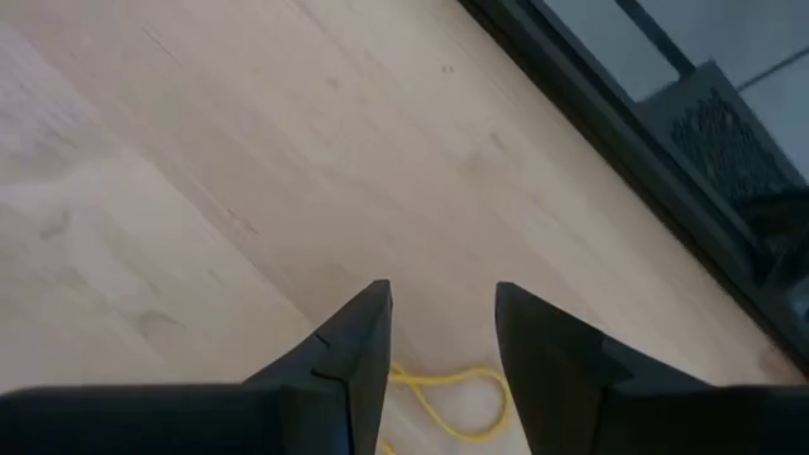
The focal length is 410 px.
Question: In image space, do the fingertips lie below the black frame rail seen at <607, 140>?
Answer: yes

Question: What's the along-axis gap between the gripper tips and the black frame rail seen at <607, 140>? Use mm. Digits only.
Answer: 112

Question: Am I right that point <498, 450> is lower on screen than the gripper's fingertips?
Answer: yes

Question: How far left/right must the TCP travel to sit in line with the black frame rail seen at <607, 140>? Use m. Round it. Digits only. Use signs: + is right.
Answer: 0.09

